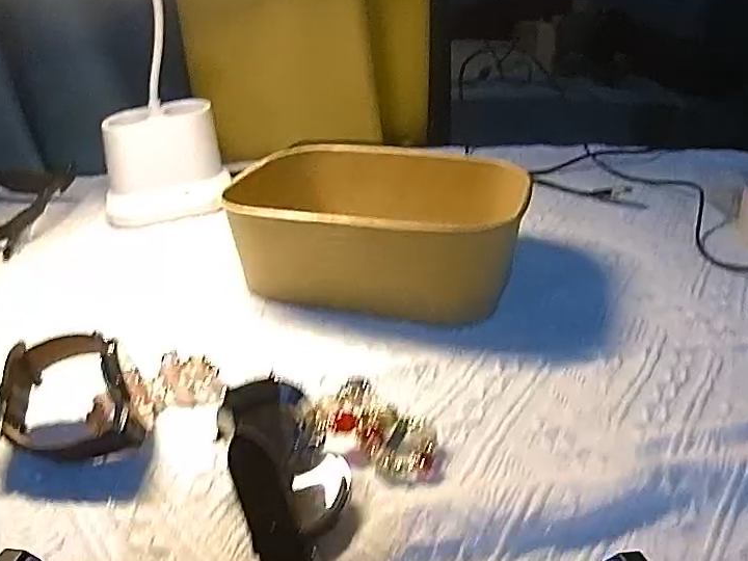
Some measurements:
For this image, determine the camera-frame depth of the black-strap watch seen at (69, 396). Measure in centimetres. Roughly 29.4 cm.
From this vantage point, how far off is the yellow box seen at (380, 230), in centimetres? Roughly 28.6 cm.
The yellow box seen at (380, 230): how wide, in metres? Roughly 0.146 m.
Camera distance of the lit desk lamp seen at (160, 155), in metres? Roughly 0.473 m.
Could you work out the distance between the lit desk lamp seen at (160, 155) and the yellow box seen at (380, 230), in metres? Roughly 0.266 m.
